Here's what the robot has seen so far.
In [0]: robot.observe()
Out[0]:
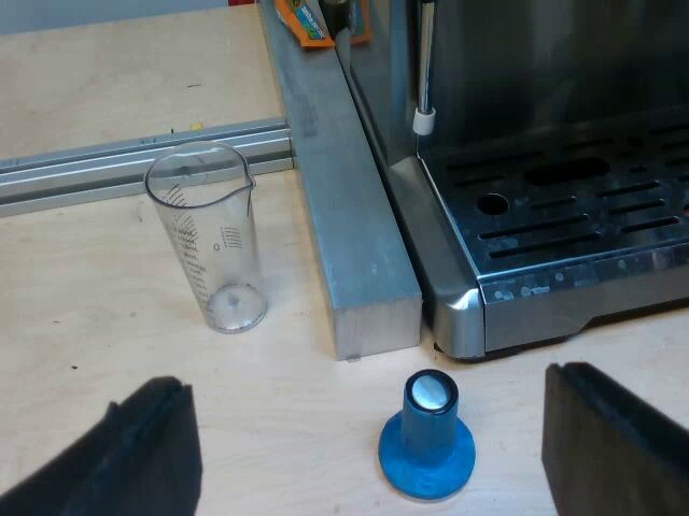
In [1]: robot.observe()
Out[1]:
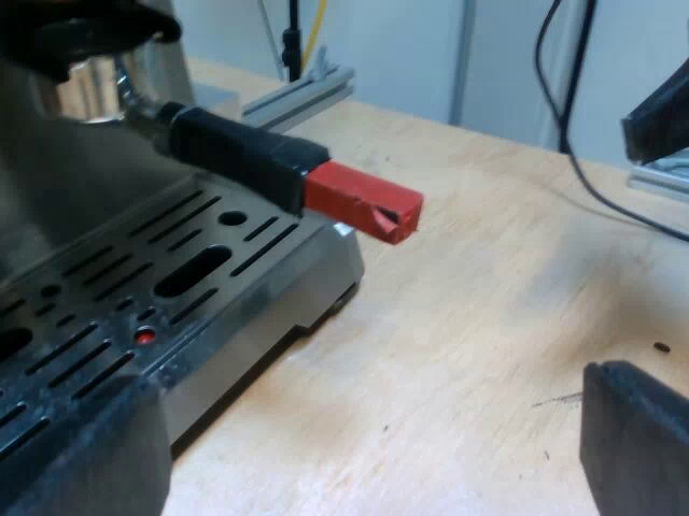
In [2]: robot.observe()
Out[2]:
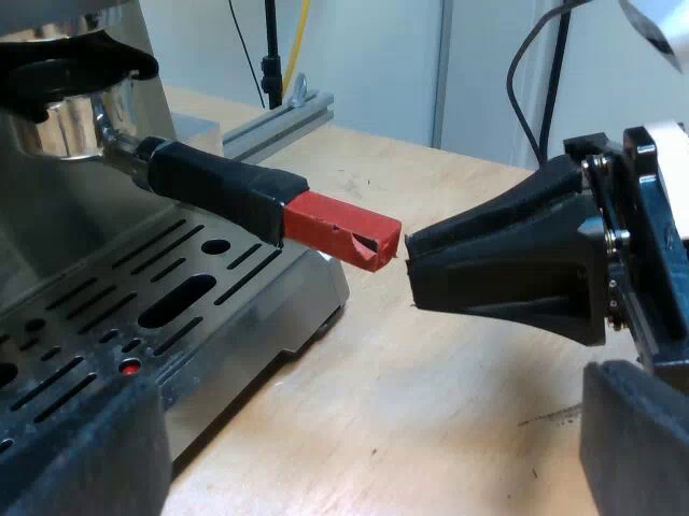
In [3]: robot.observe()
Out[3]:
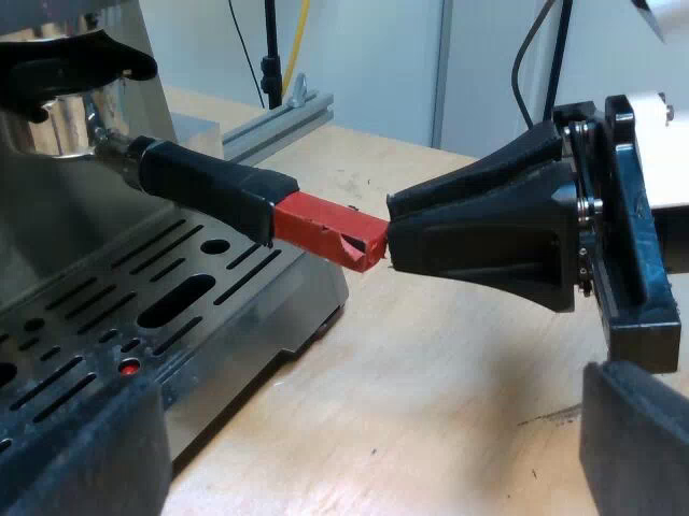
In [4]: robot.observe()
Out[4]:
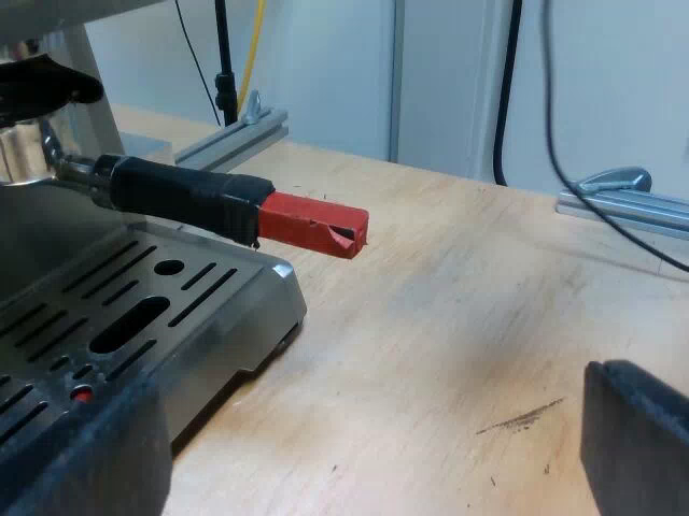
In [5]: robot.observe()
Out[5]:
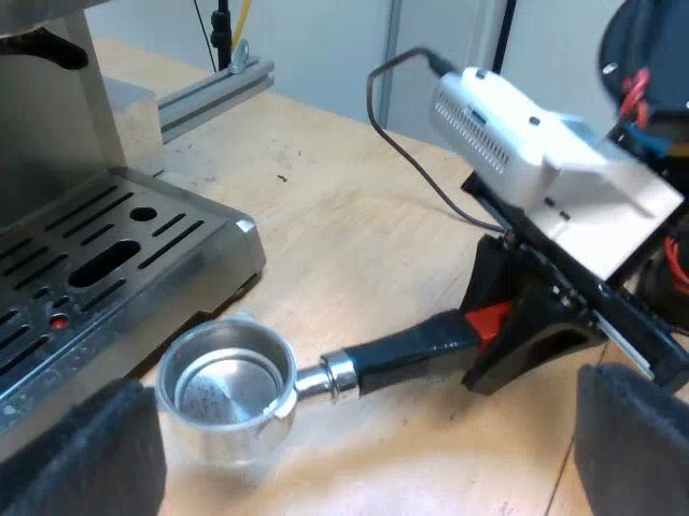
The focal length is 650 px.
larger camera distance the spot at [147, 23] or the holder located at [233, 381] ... the spot at [147, 23]
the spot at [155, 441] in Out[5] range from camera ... 4.6 inches
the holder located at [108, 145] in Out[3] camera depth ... 12.1 inches
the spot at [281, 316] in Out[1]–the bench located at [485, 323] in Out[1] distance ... 5.5 inches
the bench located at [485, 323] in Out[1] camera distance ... 16.9 inches
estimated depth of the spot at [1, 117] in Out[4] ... 11.0 inches
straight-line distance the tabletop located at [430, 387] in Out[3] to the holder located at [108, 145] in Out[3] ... 8.9 inches
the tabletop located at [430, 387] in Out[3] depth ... 15.7 inches
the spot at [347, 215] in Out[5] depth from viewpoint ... 23.4 inches
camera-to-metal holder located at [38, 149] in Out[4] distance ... 11.6 inches
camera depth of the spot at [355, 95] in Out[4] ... 50.8 inches
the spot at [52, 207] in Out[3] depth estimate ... 14.9 inches
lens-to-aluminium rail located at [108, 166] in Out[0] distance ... 18.9 inches
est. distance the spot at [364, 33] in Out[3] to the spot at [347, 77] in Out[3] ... 3.8 inches
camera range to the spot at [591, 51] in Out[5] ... 48.0 inches
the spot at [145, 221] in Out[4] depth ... 18.5 inches
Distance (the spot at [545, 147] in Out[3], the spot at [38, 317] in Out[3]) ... 10.9 inches
